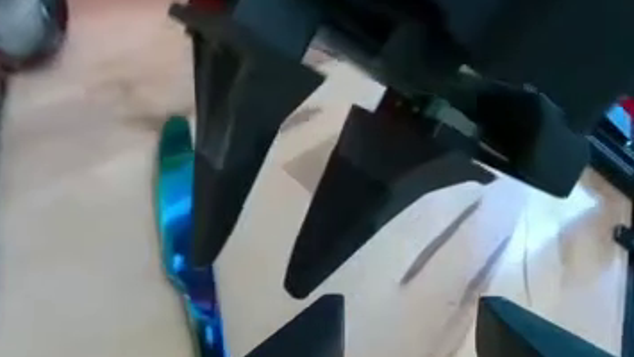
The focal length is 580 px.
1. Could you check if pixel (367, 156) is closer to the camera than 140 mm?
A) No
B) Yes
A
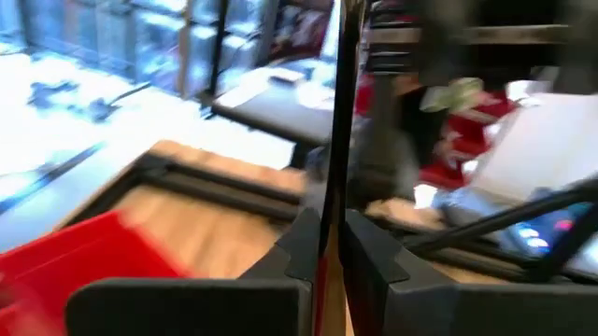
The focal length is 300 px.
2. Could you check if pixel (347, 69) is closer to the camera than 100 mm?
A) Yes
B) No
A
